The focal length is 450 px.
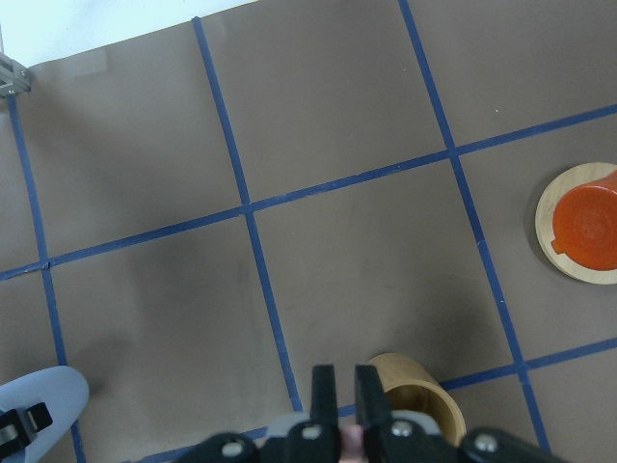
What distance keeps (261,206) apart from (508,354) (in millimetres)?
307

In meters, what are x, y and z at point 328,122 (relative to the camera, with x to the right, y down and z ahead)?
(0.020, -0.123, 0.508)

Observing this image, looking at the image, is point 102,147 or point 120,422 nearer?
point 120,422

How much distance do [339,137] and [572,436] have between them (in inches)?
15.66

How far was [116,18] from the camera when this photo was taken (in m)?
0.624

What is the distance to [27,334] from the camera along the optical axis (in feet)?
1.665

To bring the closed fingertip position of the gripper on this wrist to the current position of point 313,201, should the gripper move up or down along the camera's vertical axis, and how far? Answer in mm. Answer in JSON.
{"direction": "up", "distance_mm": 92}

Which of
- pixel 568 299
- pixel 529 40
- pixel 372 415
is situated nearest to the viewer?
pixel 372 415

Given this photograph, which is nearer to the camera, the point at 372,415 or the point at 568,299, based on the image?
the point at 372,415

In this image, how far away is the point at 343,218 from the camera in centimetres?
49.6

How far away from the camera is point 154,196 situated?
51.4 centimetres

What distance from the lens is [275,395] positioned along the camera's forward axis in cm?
48.2

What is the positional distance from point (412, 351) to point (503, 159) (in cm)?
23.1

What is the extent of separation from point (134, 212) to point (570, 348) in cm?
49.6

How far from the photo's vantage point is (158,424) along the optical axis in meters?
0.487

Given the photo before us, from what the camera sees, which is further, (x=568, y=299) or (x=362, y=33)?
(x=362, y=33)

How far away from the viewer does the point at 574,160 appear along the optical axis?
48.5cm

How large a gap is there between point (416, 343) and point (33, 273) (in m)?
0.439

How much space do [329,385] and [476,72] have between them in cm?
46.3

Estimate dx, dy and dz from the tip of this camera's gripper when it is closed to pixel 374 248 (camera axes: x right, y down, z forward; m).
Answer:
(0.058, -0.039, 0.330)

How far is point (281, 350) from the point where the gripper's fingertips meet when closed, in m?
0.337

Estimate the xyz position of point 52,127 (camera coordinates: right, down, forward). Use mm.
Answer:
(-306, -123, 530)

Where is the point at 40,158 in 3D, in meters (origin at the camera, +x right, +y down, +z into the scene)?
(-0.319, -0.086, 0.528)

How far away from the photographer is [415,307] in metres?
0.481

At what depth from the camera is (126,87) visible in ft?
1.737

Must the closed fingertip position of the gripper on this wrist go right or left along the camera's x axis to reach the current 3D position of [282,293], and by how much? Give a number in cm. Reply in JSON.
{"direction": "left", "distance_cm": 4.2}

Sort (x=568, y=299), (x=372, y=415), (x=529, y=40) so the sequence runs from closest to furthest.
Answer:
(x=372, y=415)
(x=568, y=299)
(x=529, y=40)
